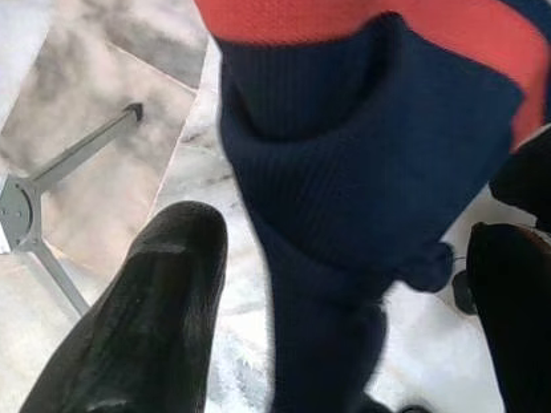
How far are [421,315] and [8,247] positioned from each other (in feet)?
1.746

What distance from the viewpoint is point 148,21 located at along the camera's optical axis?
942 mm

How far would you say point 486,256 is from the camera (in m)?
0.096

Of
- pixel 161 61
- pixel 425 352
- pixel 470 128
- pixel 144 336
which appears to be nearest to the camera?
pixel 144 336

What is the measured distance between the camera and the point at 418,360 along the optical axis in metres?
0.753

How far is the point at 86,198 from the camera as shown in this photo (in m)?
0.895

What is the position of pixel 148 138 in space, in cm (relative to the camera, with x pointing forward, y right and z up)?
(89.7, -21.1, 11.2)

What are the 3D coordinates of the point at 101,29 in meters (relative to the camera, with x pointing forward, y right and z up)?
(0.954, -0.309, 0.314)

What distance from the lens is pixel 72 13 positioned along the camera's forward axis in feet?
3.181

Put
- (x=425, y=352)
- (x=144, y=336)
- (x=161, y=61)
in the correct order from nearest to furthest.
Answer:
(x=144, y=336), (x=425, y=352), (x=161, y=61)

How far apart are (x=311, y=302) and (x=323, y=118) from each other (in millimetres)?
31

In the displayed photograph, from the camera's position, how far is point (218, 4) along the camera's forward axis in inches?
2.78

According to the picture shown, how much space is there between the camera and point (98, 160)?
90.5 centimetres

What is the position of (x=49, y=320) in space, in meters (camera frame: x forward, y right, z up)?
(0.868, -0.354, -0.179)

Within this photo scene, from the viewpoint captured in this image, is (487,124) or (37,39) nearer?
(487,124)

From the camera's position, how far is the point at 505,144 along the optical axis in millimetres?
98

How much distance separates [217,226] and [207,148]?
0.790 metres

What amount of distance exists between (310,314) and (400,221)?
0.022 m

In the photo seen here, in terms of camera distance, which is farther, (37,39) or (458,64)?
(37,39)

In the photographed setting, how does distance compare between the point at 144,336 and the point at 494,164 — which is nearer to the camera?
the point at 144,336

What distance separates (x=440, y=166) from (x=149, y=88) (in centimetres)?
88.3

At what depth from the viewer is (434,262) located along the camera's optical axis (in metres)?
0.097

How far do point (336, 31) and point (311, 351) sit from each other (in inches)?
2.12
